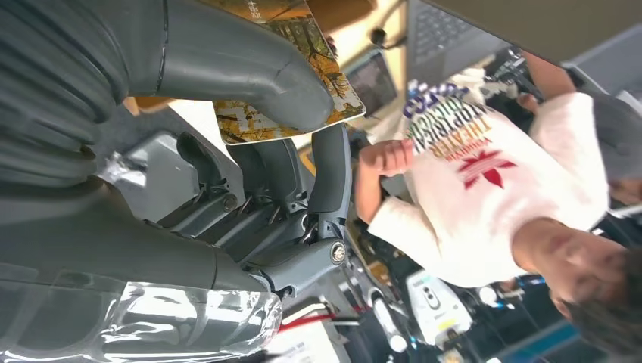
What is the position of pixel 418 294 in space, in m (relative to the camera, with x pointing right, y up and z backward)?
(0.557, -0.620, -1.846)

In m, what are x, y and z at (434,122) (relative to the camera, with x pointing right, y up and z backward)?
(0.312, 0.171, -0.885)

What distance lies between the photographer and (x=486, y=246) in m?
0.753

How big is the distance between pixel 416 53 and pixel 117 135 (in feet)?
4.180

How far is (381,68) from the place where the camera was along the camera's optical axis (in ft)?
1.754

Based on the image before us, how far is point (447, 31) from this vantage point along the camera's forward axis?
520mm

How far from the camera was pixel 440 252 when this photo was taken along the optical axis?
2.631 ft

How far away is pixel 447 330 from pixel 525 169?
1.352 metres

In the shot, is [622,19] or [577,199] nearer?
[622,19]

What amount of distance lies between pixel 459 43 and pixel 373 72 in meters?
0.170

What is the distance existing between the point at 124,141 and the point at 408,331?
178.2 centimetres

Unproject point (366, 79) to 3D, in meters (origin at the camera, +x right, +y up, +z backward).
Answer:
(0.076, 0.177, -0.538)

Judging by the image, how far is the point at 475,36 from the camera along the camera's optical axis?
0.568m

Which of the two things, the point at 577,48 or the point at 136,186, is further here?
the point at 136,186

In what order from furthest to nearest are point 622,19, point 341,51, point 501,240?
point 501,240 > point 341,51 > point 622,19

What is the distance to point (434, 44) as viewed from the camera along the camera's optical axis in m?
0.536

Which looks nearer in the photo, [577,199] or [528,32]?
[528,32]

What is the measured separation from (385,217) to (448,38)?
0.434 metres

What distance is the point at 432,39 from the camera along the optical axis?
0.520 m

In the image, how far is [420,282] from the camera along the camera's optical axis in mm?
1878

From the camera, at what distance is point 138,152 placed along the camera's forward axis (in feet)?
4.595

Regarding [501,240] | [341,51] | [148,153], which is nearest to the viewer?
[341,51]

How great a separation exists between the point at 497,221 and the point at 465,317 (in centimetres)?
130.6
